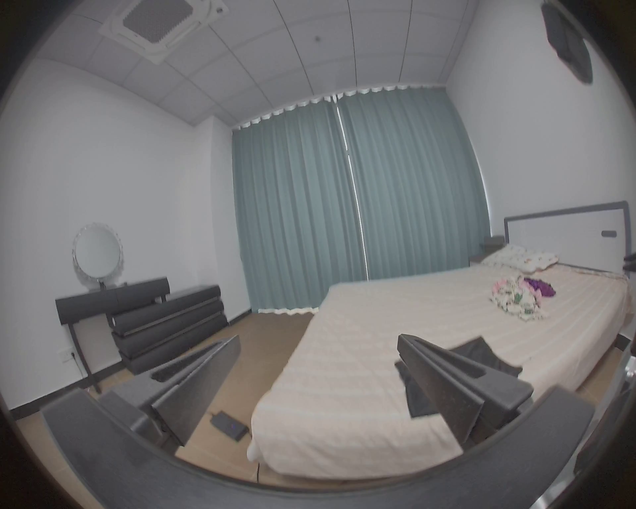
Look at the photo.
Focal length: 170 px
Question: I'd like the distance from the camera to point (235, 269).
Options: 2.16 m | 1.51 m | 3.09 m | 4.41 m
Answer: 2.16 m

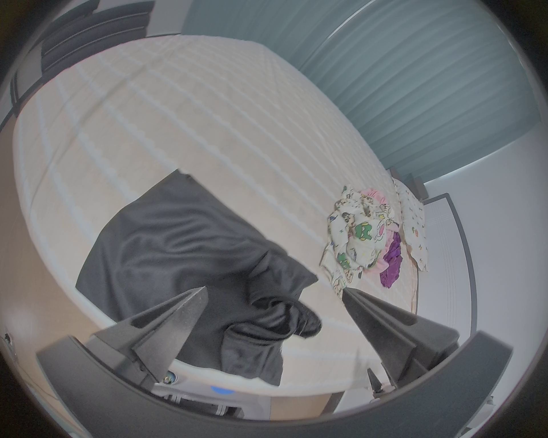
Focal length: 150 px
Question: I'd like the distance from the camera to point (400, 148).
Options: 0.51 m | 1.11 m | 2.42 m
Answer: 1.11 m

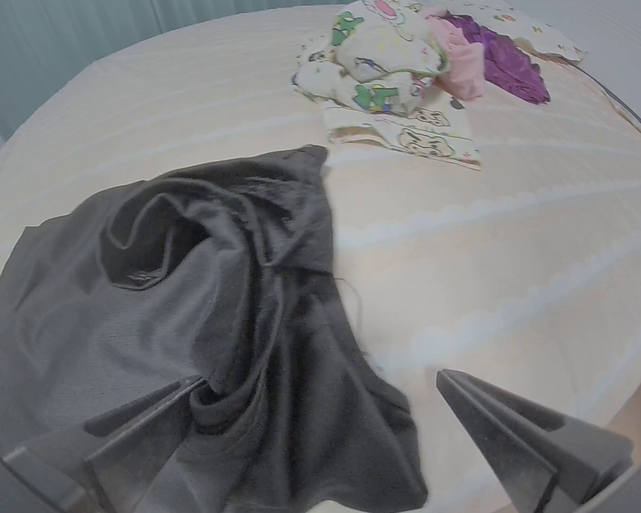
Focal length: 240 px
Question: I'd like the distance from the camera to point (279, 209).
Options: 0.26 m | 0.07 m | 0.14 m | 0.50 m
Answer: 0.14 m

